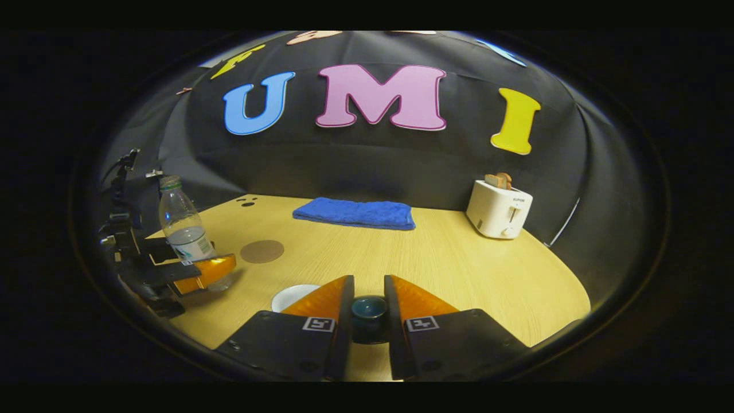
Nearer to camera: the blue cloth near (355, 213), or the toaster near (498, 209)? Use a full sentence. Comparing how far the blue cloth near (355, 213) and the toaster near (498, 209) are from the camera, the nearer is the toaster.
Quick one: depth of the coaster near (262, 251)? No need to be exact. Use a full sentence. The coaster near (262, 251) is at a depth of 35 cm.
Is the spot at pixel (308, 193) further away from the camera than the spot at pixel (480, 104)? yes
